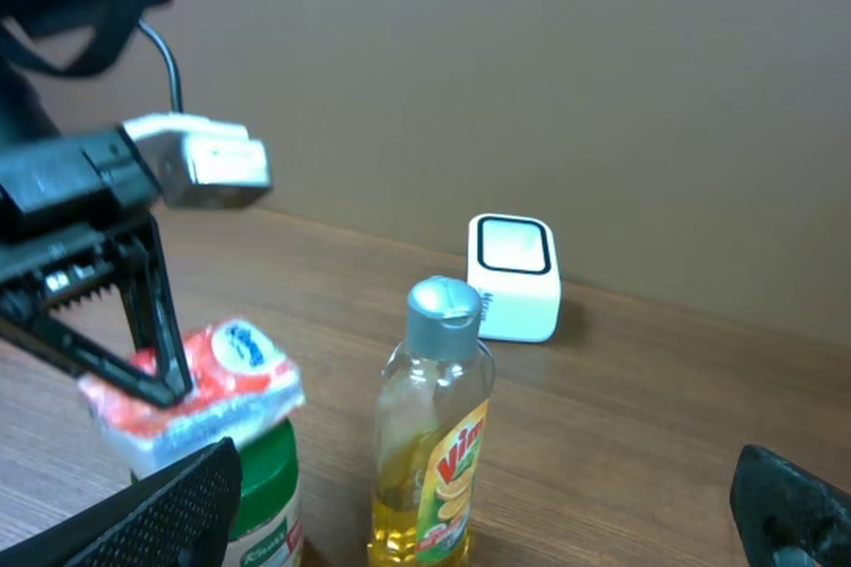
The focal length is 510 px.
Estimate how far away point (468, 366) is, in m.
0.214
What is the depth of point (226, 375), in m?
0.204
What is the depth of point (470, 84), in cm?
57.6
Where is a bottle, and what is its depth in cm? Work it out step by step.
Position in the image: (440, 367)
Endpoints: (377, 417), (483, 432)
Size in pixels = sqrt((483 - 377)^2 + (432 - 417)^2) = 107 px
Physical size ≈ 4.7 cm
Distance from the camera = focal length * physical size / size in pixels = 510 * 4.7 / 107 = 22.4 cm
